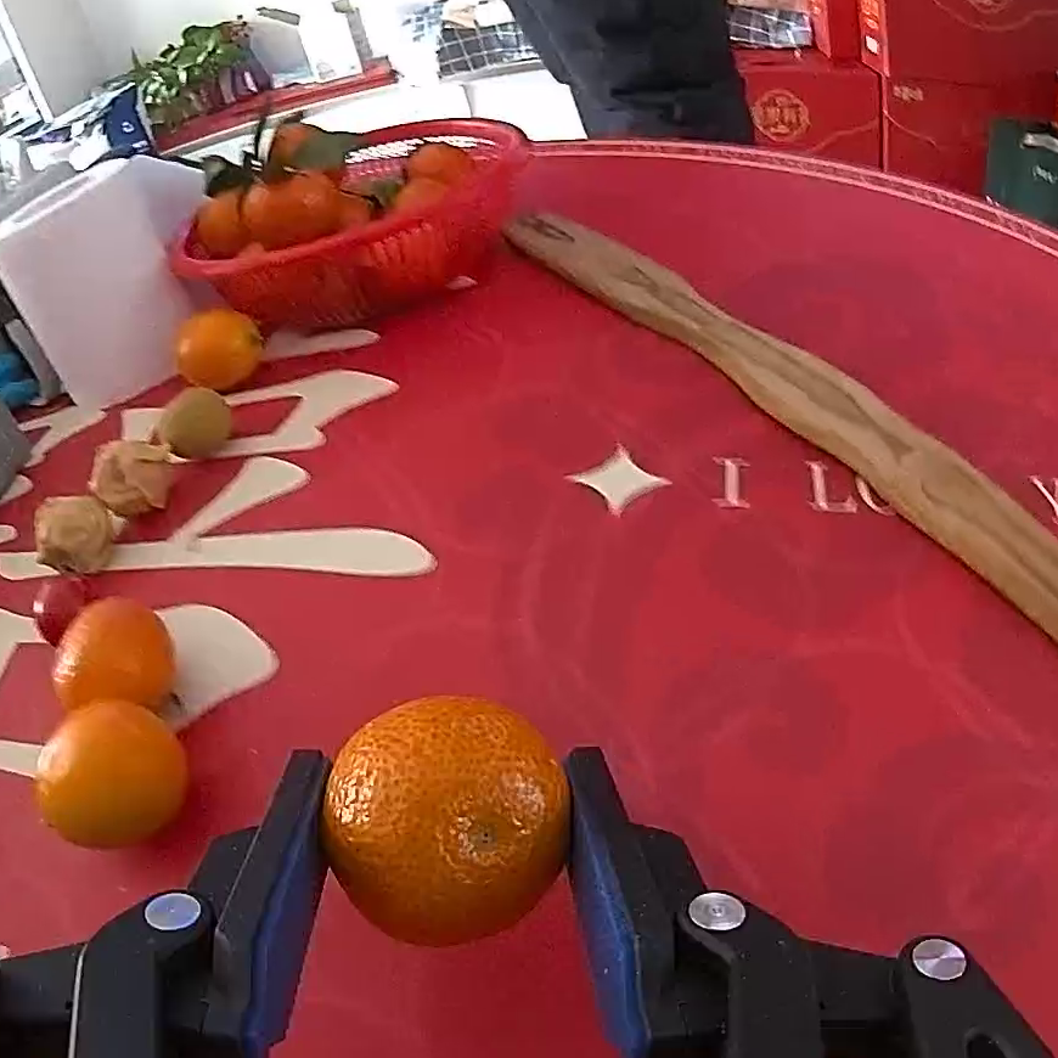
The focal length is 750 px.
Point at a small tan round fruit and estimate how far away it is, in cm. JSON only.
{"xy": [192, 427], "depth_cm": 25.4}
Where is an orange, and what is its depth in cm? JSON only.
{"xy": [449, 795], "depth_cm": 9.7}
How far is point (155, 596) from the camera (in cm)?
22.5
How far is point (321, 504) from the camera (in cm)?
23.4
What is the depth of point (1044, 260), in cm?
23.9
